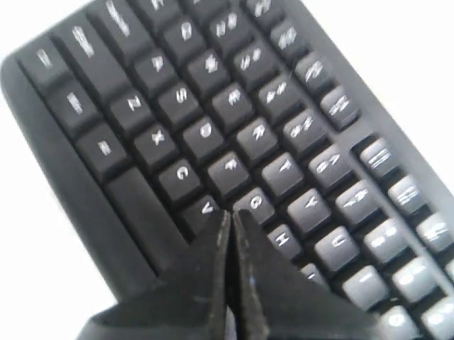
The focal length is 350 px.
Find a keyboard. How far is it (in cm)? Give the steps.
Position in the image: (164, 112)
Edges: (42, 170), (431, 170)
Size in the image = 431 - 42 = 389 px
True size ≈ 17.3 cm
Depth = focal length · true size / size in the image = 350 · 17.3 / 389 = 15.6 cm
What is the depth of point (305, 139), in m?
0.15
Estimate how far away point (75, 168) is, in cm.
15.5
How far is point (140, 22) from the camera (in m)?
0.16
